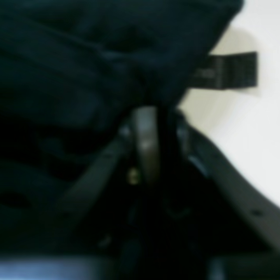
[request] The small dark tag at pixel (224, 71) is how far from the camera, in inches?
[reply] That's 4.8 inches.
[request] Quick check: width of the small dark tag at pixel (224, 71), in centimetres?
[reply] 1.9 centimetres or so.
